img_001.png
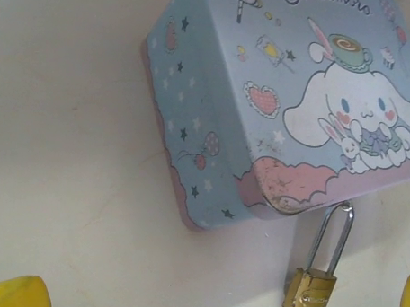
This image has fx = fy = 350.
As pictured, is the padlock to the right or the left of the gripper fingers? Right.
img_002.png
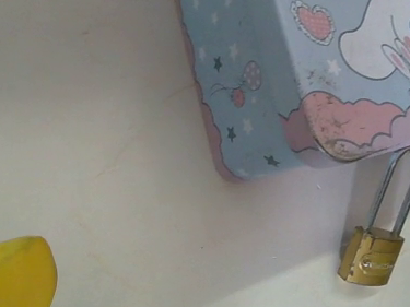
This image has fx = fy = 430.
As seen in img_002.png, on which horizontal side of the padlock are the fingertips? Left.
